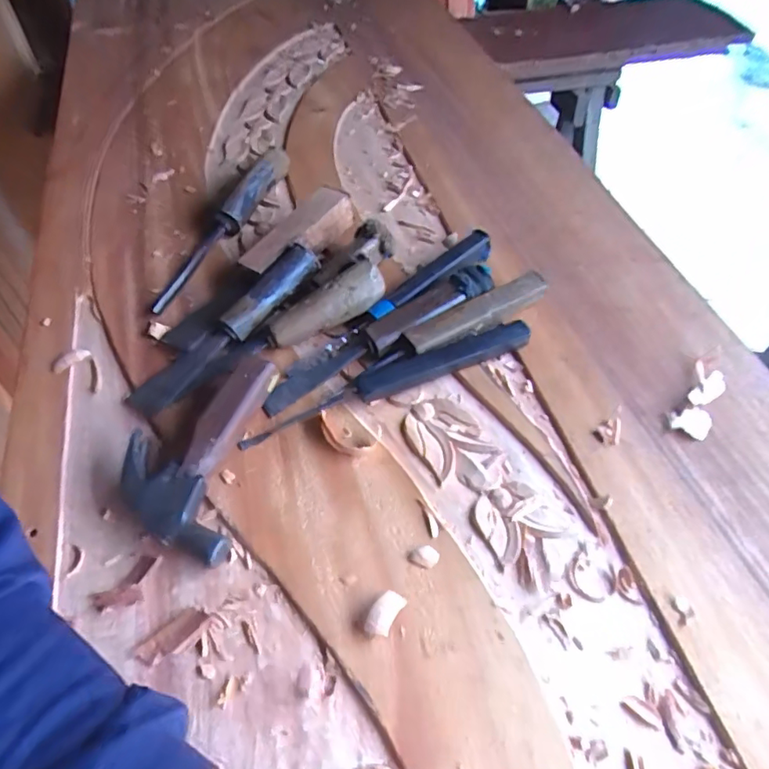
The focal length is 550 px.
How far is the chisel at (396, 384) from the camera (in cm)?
43.9
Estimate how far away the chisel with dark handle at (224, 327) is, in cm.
47.2
